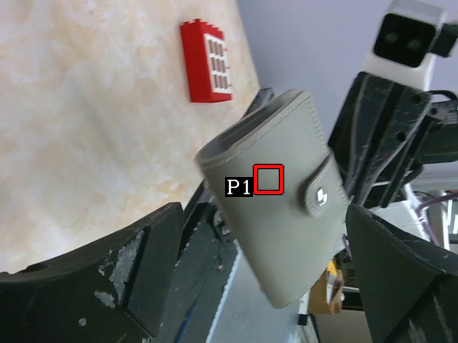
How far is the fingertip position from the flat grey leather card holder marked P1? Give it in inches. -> 0.7
